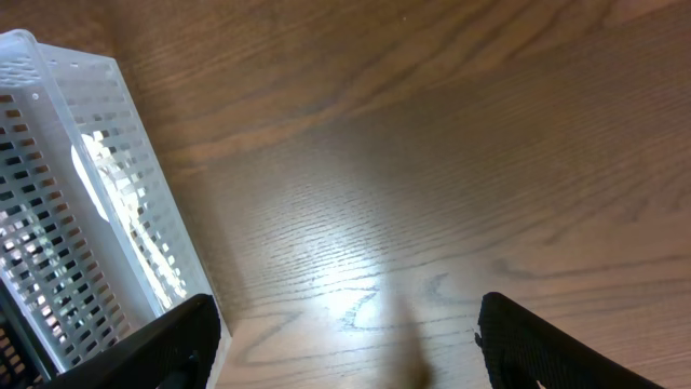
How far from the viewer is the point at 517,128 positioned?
30.9cm

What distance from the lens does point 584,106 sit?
11.79 inches

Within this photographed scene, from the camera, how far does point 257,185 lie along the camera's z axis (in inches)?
13.47

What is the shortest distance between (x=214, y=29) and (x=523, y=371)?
32.4 centimetres

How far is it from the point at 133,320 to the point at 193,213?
15.2 centimetres

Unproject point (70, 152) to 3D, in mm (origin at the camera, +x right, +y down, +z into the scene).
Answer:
(-266, -39, 340)

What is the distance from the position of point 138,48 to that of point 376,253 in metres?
0.291

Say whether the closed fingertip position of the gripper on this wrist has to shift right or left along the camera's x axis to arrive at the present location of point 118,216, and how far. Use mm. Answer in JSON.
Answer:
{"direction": "left", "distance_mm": 173}

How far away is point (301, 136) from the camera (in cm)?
32.4

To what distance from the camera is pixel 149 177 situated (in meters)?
0.324

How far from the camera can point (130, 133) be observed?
0.309 m

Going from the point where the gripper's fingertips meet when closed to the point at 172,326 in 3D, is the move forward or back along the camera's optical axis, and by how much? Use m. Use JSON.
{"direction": "back", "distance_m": 0.022}

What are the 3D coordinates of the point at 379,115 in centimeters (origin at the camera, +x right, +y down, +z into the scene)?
(3.3, -6.9, 31.4)

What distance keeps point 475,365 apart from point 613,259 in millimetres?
181

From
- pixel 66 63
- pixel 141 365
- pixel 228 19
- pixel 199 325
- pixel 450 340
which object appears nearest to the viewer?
pixel 141 365

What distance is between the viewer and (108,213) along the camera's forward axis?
260 millimetres

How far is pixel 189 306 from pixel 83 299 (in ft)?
1.162

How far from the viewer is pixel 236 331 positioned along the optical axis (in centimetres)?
39.9

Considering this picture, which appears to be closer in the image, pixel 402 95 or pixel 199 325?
pixel 199 325

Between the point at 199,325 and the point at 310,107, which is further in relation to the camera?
the point at 310,107

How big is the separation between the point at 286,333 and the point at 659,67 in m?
0.431

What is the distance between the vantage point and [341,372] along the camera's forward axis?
40.7cm

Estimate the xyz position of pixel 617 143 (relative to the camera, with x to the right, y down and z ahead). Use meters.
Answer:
(0.243, -0.044, 0.307)

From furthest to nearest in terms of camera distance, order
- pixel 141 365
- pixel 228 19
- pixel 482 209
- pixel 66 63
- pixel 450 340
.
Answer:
pixel 450 340
pixel 482 209
pixel 228 19
pixel 66 63
pixel 141 365

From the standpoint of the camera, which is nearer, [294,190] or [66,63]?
[66,63]

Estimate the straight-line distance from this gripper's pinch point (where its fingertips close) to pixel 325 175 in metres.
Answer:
0.245

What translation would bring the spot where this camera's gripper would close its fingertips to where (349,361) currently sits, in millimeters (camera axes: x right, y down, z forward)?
(8, 159, 307)
